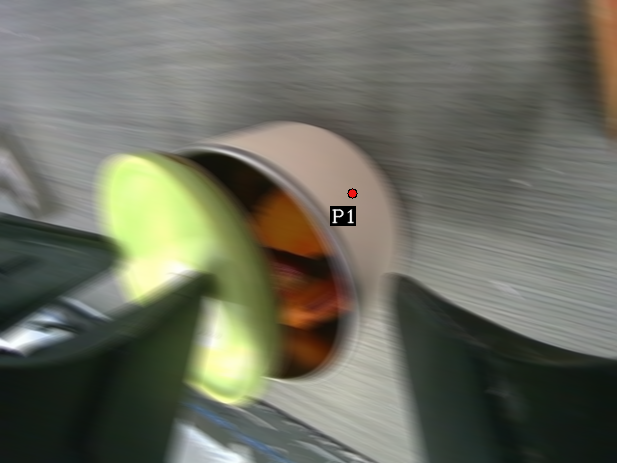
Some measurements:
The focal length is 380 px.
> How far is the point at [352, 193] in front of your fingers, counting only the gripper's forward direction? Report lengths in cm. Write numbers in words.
three centimetres
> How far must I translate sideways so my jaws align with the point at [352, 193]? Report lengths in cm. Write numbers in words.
right by two centimetres
